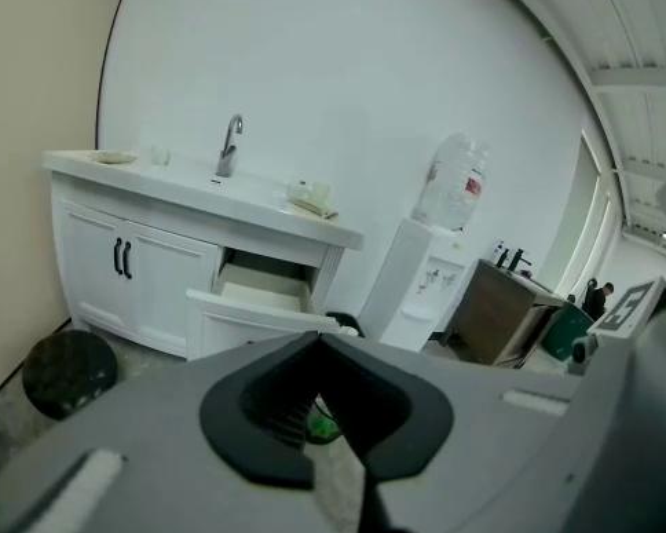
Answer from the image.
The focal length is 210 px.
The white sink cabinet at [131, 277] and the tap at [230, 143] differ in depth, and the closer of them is the white sink cabinet.
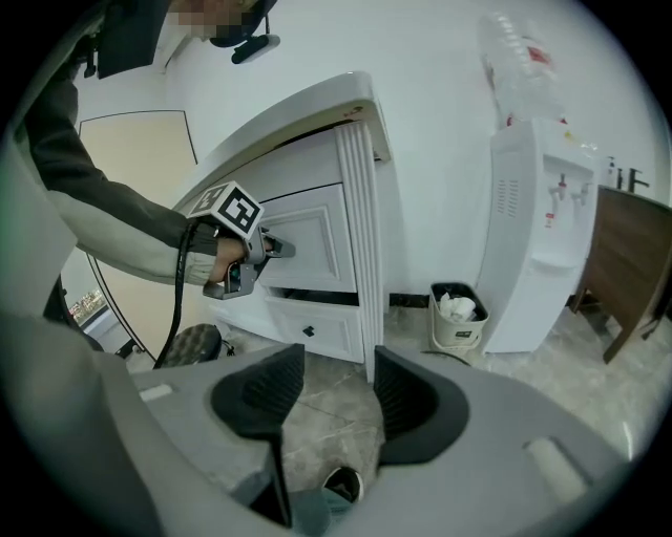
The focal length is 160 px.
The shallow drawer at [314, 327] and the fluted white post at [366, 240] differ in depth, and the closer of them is the fluted white post.
